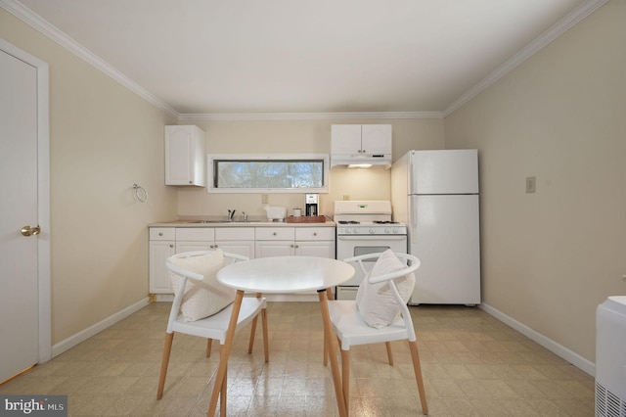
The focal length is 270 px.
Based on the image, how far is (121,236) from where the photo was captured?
2.64 metres

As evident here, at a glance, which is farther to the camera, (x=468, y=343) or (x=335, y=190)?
(x=335, y=190)

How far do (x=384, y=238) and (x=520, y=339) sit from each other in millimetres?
1419

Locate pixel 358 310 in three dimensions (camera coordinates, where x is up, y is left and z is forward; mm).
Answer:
(-624, -278, 1619)

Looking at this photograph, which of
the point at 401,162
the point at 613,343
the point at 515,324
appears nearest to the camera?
the point at 613,343

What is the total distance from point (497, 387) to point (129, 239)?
10.9ft

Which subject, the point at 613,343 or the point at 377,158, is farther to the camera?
the point at 377,158

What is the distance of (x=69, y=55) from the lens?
2.10 meters

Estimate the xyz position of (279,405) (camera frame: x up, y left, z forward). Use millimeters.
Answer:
(-1092, 187, 1469)

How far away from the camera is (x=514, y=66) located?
2375 mm

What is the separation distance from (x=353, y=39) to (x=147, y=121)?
2.45 metres

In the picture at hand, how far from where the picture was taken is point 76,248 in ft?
7.09

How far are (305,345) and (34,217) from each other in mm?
2142

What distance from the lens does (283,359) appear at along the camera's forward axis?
191 cm

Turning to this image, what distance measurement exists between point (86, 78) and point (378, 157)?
302 cm

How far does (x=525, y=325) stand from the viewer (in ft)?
7.48

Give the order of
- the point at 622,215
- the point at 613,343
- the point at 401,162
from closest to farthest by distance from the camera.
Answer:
the point at 613,343 < the point at 622,215 < the point at 401,162

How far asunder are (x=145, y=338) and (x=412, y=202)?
2.85m

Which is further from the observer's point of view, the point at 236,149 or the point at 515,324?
the point at 236,149

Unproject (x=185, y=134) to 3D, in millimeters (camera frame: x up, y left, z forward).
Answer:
(951, 1645, 3416)

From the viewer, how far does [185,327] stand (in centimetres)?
145

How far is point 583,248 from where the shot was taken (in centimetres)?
179

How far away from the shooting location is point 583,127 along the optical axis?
1775 millimetres
